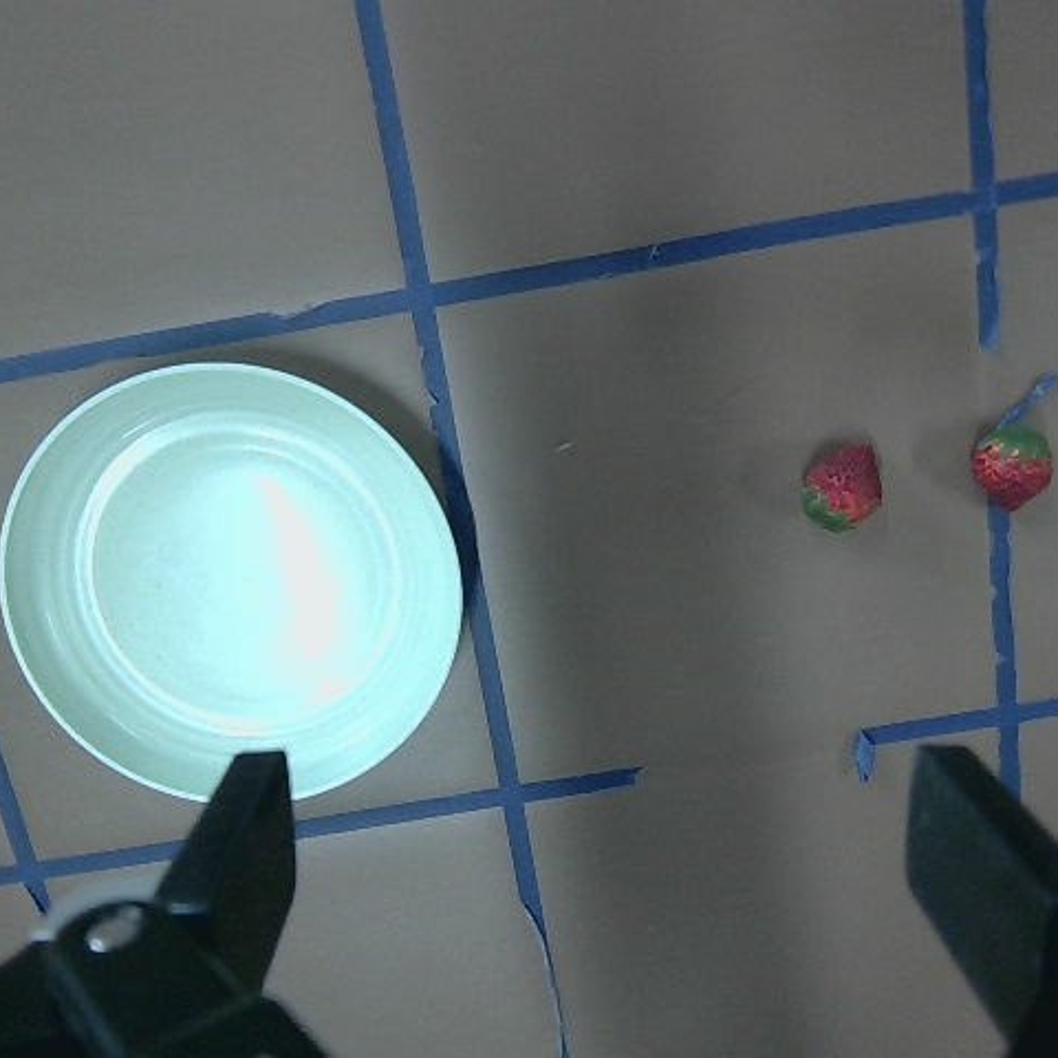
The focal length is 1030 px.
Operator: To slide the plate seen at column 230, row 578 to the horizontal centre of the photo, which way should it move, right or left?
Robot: Right.
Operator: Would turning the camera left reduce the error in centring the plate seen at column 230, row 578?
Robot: Yes.
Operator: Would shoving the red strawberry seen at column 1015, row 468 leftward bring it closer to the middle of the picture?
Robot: Yes.
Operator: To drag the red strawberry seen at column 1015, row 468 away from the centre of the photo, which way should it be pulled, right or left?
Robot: Right.
